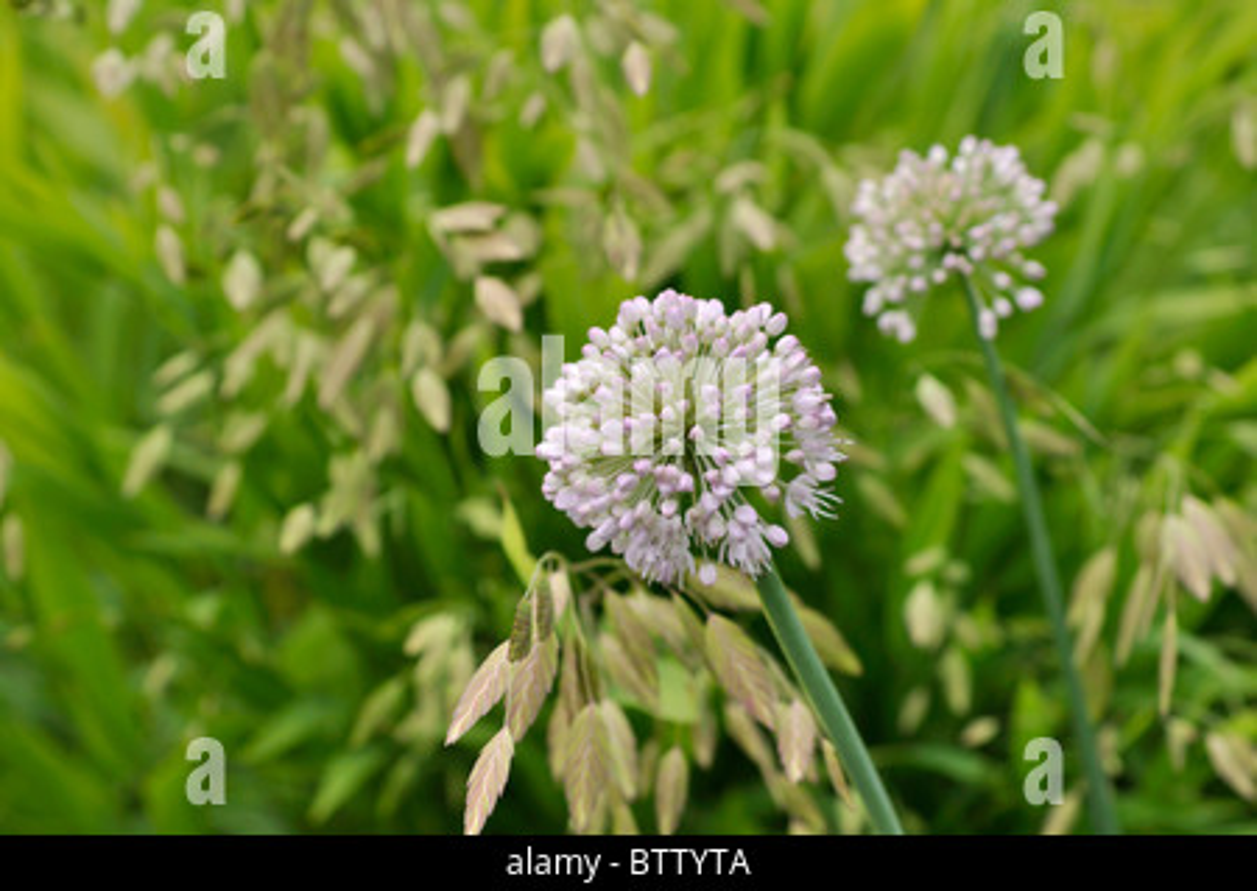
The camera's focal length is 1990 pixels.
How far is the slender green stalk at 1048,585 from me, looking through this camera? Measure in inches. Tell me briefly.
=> About 16.1 in.
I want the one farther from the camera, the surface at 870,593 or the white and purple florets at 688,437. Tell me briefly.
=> It's the surface at 870,593.
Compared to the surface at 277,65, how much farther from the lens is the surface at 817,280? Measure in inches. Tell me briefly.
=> The surface at 817,280 is 3.2 in farther back.
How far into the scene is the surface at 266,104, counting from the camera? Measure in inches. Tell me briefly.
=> 17.7 in or so.
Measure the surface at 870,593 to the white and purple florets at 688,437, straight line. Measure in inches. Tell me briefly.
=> 9.0 in or so.
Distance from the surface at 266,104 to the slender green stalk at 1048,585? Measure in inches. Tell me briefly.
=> Somewhere around 8.0 in.
